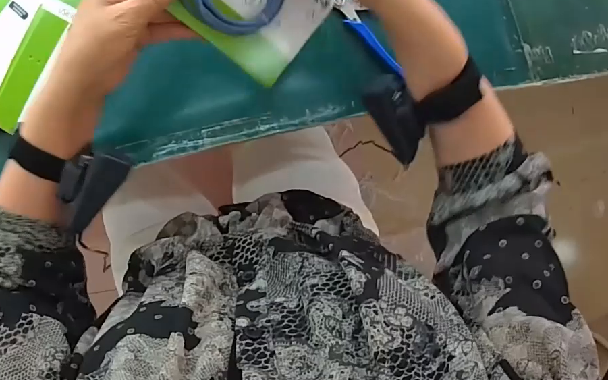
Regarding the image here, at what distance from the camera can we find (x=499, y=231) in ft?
1.019

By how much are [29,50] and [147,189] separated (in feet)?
0.964

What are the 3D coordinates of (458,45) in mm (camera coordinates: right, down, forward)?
(119, -102, 279)

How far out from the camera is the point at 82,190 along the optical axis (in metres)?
0.276

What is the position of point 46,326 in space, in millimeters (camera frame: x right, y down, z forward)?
(-194, 110, 265)

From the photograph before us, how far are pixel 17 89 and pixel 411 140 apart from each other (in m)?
0.389

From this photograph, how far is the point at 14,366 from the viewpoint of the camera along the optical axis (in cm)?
21.9

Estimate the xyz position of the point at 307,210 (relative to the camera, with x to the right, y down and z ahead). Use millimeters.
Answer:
(5, 24, 498)

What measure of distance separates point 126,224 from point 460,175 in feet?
1.555

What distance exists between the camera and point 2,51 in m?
0.339

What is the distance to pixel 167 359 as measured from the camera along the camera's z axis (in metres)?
0.216

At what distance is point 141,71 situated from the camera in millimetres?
425

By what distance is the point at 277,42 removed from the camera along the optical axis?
0.331 metres

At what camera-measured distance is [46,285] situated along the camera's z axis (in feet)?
0.954

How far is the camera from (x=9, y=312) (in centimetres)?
25.0
